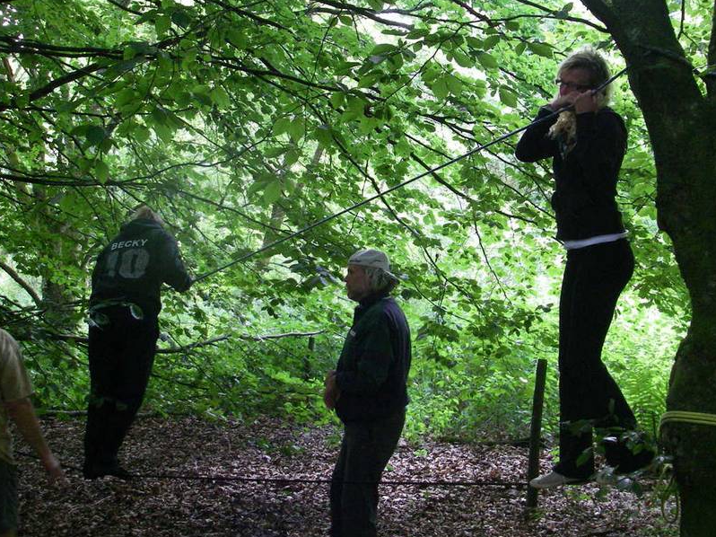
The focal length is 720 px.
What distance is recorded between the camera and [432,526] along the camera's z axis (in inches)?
230

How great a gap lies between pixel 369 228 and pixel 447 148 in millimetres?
940

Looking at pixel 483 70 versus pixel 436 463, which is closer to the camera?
pixel 483 70

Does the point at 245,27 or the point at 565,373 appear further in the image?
the point at 245,27

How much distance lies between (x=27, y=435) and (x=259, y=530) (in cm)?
250

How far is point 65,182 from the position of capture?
18.4 ft

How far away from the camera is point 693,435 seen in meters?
2.02

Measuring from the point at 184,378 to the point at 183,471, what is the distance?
1612 mm

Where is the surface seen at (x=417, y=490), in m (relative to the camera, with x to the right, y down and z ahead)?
(0.58, 2.16, 7.03)

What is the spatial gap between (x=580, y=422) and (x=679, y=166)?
2.93ft

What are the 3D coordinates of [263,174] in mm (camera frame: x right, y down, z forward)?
(-461, -458, 3534)

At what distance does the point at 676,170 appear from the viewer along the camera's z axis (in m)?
2.17

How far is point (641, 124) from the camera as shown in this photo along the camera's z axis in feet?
17.1

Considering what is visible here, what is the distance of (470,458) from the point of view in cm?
869

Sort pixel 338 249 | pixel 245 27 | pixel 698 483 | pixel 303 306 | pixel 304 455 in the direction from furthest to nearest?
pixel 304 455
pixel 303 306
pixel 338 249
pixel 245 27
pixel 698 483

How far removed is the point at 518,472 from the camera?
25.6 feet

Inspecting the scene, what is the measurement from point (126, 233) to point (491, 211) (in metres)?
2.56

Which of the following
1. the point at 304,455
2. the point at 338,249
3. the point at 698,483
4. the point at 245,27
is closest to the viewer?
the point at 698,483

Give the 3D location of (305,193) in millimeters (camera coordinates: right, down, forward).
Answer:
(-421, -604, 5815)

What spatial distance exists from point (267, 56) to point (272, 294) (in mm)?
1797

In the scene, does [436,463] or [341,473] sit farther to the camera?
[436,463]

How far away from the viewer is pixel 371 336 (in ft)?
13.2

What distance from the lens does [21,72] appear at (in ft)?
42.8
